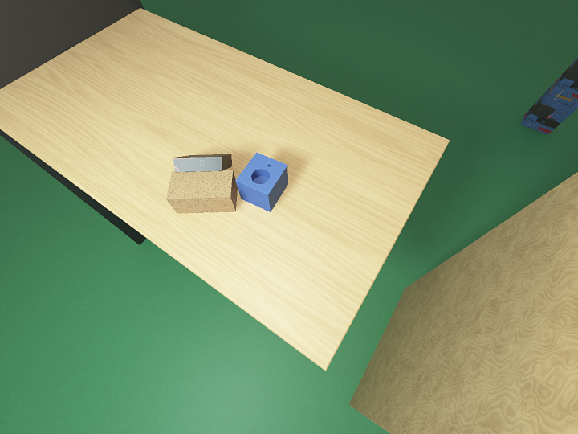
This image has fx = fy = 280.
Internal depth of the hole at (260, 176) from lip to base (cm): 2.3
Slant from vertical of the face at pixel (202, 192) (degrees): 90
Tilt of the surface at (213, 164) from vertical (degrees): 47
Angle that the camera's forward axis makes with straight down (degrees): 28
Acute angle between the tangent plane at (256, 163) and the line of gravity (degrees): 90
